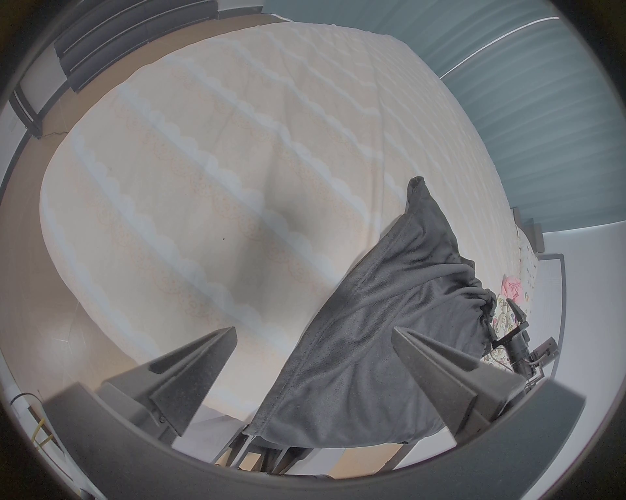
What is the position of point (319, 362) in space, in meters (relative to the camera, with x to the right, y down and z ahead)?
(0.006, 0.105, 0.140)

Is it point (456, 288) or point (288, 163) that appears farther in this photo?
point (456, 288)

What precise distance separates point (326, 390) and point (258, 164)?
0.229 m

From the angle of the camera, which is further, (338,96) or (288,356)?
(338,96)

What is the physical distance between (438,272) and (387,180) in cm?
14.6

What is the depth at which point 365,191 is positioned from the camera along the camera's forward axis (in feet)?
0.603

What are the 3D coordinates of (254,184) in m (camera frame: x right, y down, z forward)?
(-0.050, -0.057, 0.139)

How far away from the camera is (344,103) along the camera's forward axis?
192mm

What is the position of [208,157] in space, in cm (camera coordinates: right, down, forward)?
(-9.2, -8.2, 12.5)

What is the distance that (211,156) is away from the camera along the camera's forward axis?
12.6cm

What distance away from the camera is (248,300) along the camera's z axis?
0.129 m

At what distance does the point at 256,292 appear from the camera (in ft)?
0.434

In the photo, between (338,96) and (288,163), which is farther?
(338,96)

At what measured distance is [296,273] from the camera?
14.7 centimetres

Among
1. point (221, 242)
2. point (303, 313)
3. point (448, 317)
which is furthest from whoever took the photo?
point (448, 317)

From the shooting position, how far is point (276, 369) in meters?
0.132

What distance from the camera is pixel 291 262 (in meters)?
0.146

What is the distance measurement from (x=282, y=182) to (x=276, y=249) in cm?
6.2

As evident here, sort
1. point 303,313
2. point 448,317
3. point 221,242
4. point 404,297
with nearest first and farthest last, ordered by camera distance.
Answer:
point 221,242
point 303,313
point 404,297
point 448,317

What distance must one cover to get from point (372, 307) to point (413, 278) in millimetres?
69

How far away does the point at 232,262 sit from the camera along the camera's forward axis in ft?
0.418

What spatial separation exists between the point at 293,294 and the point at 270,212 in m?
0.074

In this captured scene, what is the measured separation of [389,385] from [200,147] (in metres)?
0.341
